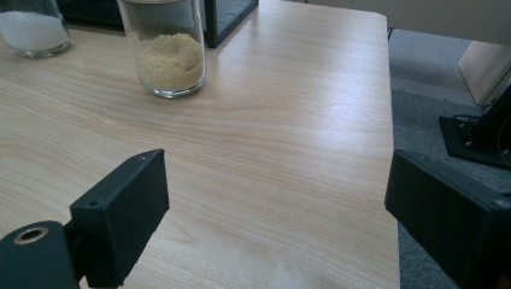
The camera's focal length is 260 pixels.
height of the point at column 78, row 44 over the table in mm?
It's 0 mm up.
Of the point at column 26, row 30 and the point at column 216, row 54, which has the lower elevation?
It's the point at column 216, row 54.
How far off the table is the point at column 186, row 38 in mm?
Its height is 51 mm.
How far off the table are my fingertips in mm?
The drop is 49 mm.
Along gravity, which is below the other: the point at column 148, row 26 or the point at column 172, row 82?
It's the point at column 172, row 82.
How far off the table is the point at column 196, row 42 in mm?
It's 46 mm up.
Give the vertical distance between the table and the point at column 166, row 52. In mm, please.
Its height is 43 mm.
